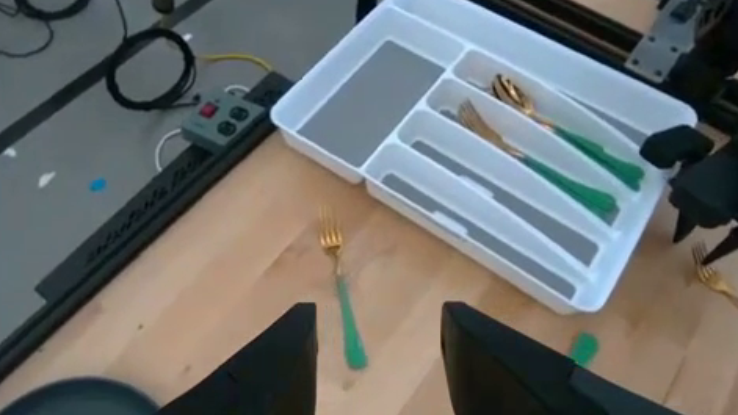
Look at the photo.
Question: i need the depth for the surface at <597, 245>
Use inches. Format: JSON
Answer: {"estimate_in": 21.9}

Question: Need depth of the surface at <499, 223> from the camera. Use inches. Format: JSON
Answer: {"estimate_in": 21.4}

Question: If I'm looking through this camera, how far away is the surface at <574, 8>, in inches? Format: JSON
Answer: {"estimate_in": 29.0}

Question: Is it more than 9 inches from the camera to the surface at <185, 210>? Format: JSON
Answer: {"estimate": true}

Question: Estimate the real-world distance between the surface at <231, 47> and the surface at <207, 71>. Use inches. Format: JSON
Answer: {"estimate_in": 5.4}

Question: In this image, is the surface at <611, 346> over 26 inches away from the camera? Format: JSON
Answer: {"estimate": false}

Question: Can you tell how far the surface at <207, 71> is from the camera, in inches? Format: JSON
Answer: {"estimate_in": 69.6}

Question: What's the camera depth reading for the surface at <231, 47>, in inches? Format: JSON
Answer: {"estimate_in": 72.2}

